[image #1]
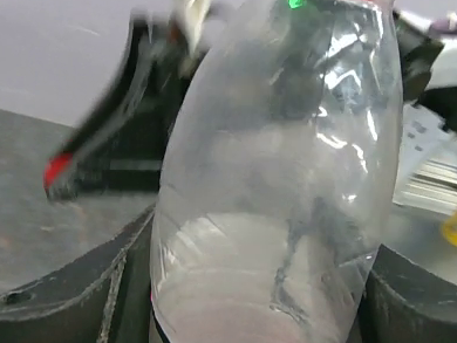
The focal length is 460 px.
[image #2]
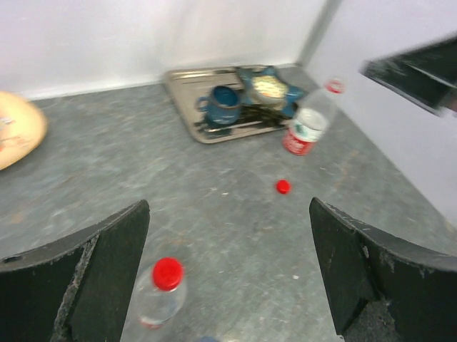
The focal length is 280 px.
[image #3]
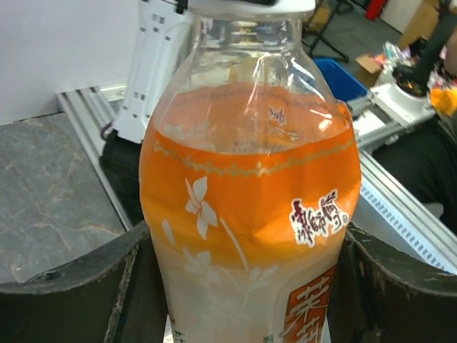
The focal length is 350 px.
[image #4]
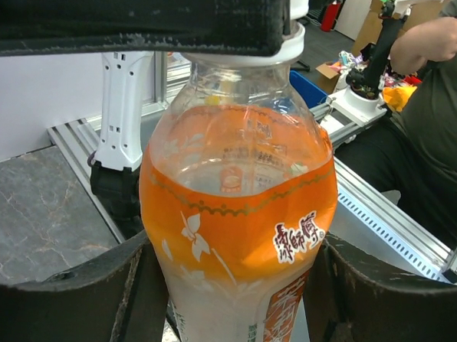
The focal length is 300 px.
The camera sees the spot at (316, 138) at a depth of 93 mm.
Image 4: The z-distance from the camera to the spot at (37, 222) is 563 mm.
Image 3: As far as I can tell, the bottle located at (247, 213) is 84 mm from the camera.
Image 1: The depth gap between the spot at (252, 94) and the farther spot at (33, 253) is 538 mm.
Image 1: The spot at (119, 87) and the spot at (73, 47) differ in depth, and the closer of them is the spot at (119, 87).
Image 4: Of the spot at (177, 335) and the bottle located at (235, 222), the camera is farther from the spot at (177, 335).
